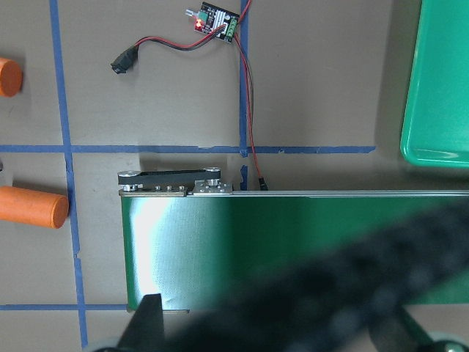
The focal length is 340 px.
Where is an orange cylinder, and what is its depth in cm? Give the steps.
Pixel: (23, 205)
Opposite edges: (30, 223), (35, 191)
Size in the image = √((35 - 30)² + (223 - 191)²) = 32 px
Real size ≈ 4.3 cm
Distance from the camera = focal length · real size / size in the image = 340 · 4.3 / 32 = 45.7 cm
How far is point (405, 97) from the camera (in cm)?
46.4
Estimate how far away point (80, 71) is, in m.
0.442
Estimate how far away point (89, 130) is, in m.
0.458
